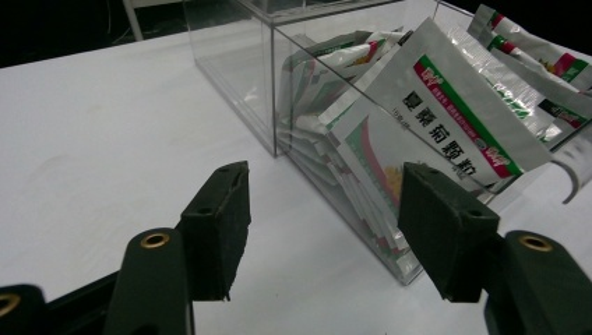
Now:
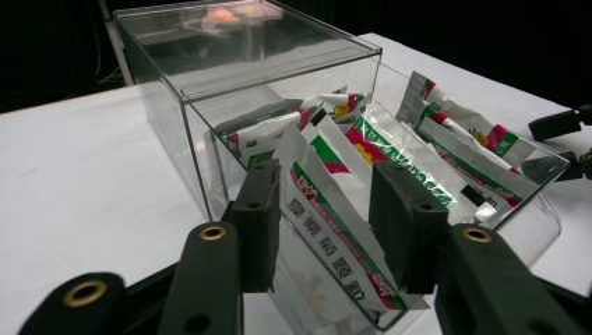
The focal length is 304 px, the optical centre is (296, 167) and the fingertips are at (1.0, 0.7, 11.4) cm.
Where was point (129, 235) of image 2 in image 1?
[198, 162]
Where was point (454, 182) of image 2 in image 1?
[532, 97]
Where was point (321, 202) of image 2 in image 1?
[445, 90]
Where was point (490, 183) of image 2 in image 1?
[557, 107]
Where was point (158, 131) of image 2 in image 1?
[209, 74]
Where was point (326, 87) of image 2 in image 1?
[383, 26]
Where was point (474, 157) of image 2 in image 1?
[541, 83]
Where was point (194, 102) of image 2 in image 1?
[282, 25]
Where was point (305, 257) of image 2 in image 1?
[413, 148]
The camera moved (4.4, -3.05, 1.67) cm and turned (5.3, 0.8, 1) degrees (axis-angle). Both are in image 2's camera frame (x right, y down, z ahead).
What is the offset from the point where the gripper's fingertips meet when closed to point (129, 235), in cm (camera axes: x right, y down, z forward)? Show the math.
Same point in image 1: (198, 162)
Lens distortion: small
Corrected for the turn = (198, 162) rotated by (-5.3, -0.8, -1) degrees = (193, 192)
Disparity in x = 193 − 129 = 64 px
Pixels from centre = 193 − 296 = -103 px
Depth = (focal length × move right − pixels from centre × move ahead) / disparity = (304 × 4.4 − (-103) × 1.67) / 64 = (1337.6 − (-172.01)) / 64 = 1509.61 / 64 = 23.6 cm
Right of the camera = (x − centre x) × depth / focal length = (129 − 296) × 23.6 / 304 = -13.0 cm
Down from the camera = (y − centre y) × depth / focal length = (235 − 167) × 23.6 / 304 = 5.3 cm
Offset = (right, down, depth) − fingertips = (-13.0, 5.3, 23.6) − (1.0, 0.7, 11.4) = (-14.0, 4.6, 12.2) cm
If I closed now, would that point be between the fingertips? no
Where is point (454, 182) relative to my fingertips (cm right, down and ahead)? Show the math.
Same point in image 1: (532, 97)
Lens distortion: small
Corrected for the turn = (532, 97) rotated by (-5.3, -0.8, -1) degrees = (520, 123)
Disparity in x = 520 − 454 = 66 px
Pixels from centre = 520 − 296 = 224 px
Depth = (focal length × move right − pixels from centre × move ahead) / disparity = (304 × 4.4 − 224 × 1.67) / 66 = (1337.6 − 374.08) / 66 = 963.52 / 66 = 14.6 cm
Right of the camera = (x − centre x) × depth / focal length = (454 − 296) × 14.6 / 304 = 7.6 cm
Down from the camera = (y − centre y) × depth / focal length = (182 − 167) × 14.6 / 304 = 0.7 cm
Offset = (right, down, depth) − fingertips = (7.6, 0.7, 14.6) − (1.0, 0.7, 11.4) = (6.6, 0.0, 3.2) cm
If I closed now, would that point be between the fingertips? no
